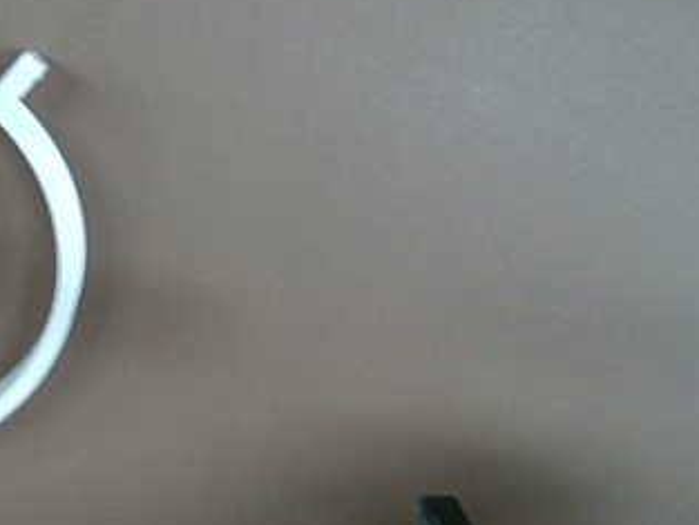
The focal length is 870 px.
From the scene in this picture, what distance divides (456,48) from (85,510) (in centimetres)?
24.1

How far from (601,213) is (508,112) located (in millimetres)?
60

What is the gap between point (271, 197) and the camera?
341mm

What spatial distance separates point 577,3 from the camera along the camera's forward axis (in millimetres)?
349

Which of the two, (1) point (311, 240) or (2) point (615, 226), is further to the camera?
(2) point (615, 226)

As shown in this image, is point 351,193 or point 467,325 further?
point 467,325

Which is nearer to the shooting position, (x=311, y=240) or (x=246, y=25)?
(x=246, y=25)

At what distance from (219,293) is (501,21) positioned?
15.4 centimetres

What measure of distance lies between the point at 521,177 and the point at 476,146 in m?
0.023

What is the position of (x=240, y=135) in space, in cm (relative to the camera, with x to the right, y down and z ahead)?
(-4.3, -5.0, 33.1)

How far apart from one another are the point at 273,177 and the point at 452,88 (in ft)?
0.258

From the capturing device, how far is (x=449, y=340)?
37.4 cm

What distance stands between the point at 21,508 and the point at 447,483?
18.1 cm

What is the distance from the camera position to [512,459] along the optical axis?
1.296 feet

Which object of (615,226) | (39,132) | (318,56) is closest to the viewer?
(39,132)

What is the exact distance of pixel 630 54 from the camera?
0.359 meters

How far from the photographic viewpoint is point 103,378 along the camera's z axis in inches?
13.54

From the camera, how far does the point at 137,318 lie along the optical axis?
34.1cm

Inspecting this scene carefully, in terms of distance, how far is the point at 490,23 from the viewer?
34.3 centimetres

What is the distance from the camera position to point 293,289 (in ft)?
1.156

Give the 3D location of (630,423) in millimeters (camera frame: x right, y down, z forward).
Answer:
(120, 69, 403)

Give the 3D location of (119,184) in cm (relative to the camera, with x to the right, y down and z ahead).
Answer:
(-8.9, -3.0, 32.5)

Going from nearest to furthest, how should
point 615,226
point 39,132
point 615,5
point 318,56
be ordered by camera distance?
point 39,132, point 318,56, point 615,5, point 615,226
